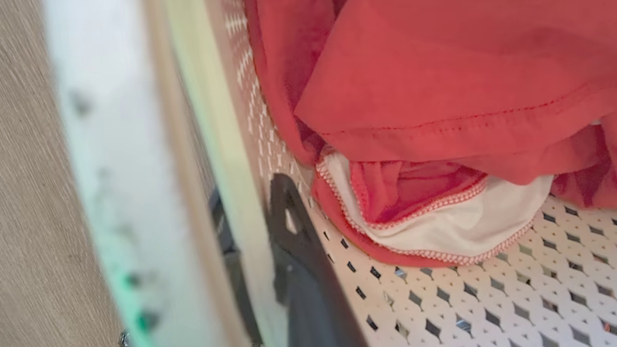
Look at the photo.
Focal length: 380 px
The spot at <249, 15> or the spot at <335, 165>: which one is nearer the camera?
The closer one is the spot at <249, 15>.
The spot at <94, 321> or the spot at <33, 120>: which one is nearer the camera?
The closer one is the spot at <33, 120>.
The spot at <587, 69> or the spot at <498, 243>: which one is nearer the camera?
The closer one is the spot at <587, 69>.
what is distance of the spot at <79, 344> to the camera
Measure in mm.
The depth is 467 mm.
